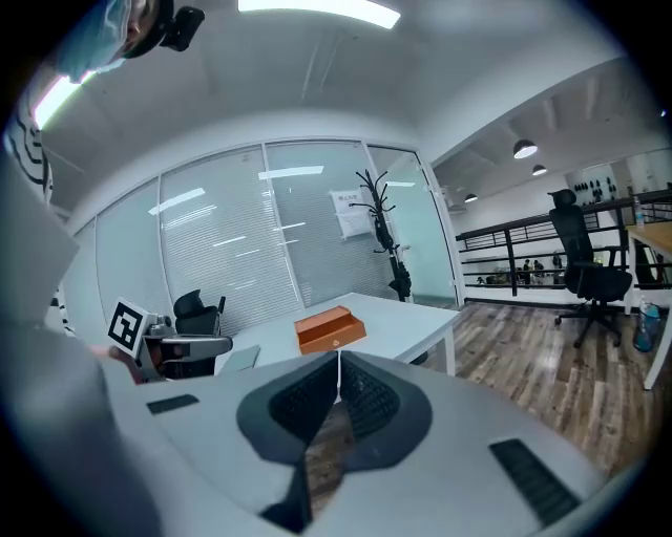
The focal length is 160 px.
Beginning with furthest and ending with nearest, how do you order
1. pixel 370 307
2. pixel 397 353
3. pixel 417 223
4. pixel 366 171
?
pixel 417 223 > pixel 366 171 > pixel 370 307 > pixel 397 353

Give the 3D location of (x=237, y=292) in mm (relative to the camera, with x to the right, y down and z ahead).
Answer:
(-808, 166, 1155)

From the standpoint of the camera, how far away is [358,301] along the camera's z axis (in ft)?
3.51

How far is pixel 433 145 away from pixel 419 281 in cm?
196.7

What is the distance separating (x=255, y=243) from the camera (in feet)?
3.98

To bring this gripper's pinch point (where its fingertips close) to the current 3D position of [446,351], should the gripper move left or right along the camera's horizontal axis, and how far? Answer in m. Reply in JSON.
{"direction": "right", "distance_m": 0.410}

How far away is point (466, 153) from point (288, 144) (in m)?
3.79

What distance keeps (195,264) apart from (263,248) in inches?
23.64

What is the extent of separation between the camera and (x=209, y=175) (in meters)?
1.10

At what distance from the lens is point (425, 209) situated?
1876 millimetres

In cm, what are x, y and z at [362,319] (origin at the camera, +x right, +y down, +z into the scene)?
(11.8, 22.8, 73.2)

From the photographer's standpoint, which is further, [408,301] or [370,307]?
[408,301]

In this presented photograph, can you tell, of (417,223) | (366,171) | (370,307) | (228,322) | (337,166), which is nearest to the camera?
(370,307)

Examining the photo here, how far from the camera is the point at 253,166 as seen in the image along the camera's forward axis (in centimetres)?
122.2

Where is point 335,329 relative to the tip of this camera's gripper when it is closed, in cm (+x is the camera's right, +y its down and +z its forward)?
(-0.4, 19.9, 55.4)

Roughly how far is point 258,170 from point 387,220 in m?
1.38

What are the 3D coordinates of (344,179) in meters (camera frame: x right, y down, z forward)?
(0.071, -0.935, 1.485)

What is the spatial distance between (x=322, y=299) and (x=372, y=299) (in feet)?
1.66

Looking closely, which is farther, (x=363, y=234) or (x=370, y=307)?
(x=363, y=234)

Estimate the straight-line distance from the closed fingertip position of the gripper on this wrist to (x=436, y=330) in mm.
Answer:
482

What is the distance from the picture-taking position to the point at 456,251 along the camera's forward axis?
1916 millimetres

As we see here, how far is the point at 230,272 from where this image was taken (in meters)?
1.15

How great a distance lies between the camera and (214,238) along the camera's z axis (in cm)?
111.4

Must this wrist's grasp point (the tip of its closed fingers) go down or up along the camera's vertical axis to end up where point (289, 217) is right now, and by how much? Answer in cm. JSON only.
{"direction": "up", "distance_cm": 52.6}

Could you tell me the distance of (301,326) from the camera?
0.66 metres

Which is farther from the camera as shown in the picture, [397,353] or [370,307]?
[370,307]

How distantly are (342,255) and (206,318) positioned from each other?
3.938ft
